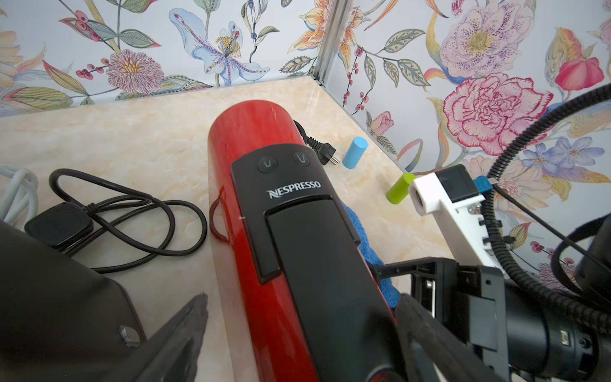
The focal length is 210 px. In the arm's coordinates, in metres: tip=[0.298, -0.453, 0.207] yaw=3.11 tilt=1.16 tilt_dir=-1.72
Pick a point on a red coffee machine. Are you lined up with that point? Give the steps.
Red coffee machine: pixel (257, 132)
Going straight down, the gripper lands at: (302, 307)
Error right in the picture ≈ -0.033 m
Error up in the picture ≈ 0.100 m
Picture right, in the arm's axes = (cos(yaw), sin(yaw)) = (cos(3.11), sin(3.11)) = (-1.000, 0.032)
Picture up, in the arm's axes = (-sin(yaw), cos(yaw)) = (-0.032, -1.000)
Move = error right * picture right + error up * picture up = -0.033 * (-1.000, 0.032) + 0.100 * (-0.032, -1.000) = (0.030, -0.101) m
New position = tip + move = (0.298, -0.453) + (0.030, -0.101) = (0.328, -0.554) m
Distance to move = sqrt(0.030^2 + (-0.101)^2) = 0.105 m
Lined up (within 0.02 m)? 0.105 >= 0.02, so no
